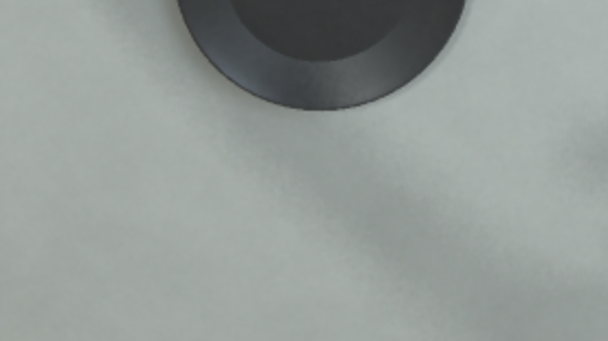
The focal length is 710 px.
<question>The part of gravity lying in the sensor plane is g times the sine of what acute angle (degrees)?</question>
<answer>33</answer>
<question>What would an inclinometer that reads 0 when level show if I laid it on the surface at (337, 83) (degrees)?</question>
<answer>25</answer>
